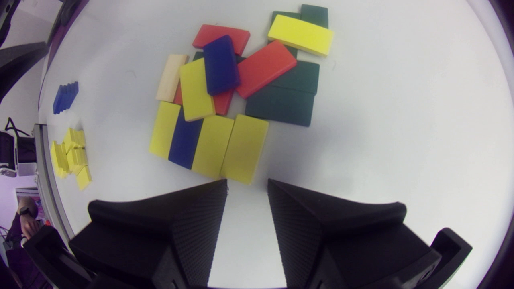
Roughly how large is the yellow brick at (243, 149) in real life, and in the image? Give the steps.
Physical span ≈ 4.1 cm
Endpoints: (235, 180), (253, 117)
Span in the image = √((253 - 235)² + (180 - 117)²) = 66 px
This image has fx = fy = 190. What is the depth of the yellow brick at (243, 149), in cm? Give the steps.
Depth = focal length · physical span / span in the image = 190 · 4.1 / 66 = 11.8 cm
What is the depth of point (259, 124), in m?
0.114
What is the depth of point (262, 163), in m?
0.118
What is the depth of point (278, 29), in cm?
10.8
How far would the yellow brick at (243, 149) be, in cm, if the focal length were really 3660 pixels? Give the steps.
Depth = focal length · physical span / span in the image = 3660 · 4.1 / 66 = 227.4 cm
